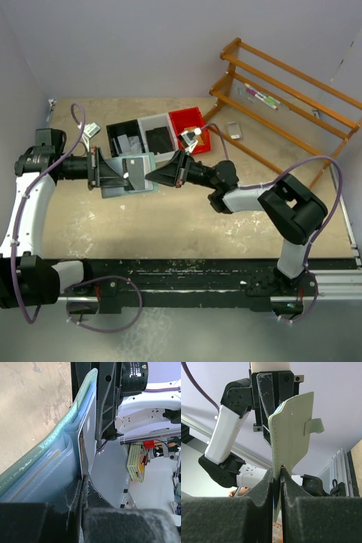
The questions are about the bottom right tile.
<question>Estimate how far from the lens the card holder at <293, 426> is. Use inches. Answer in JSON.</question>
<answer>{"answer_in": 6}</answer>
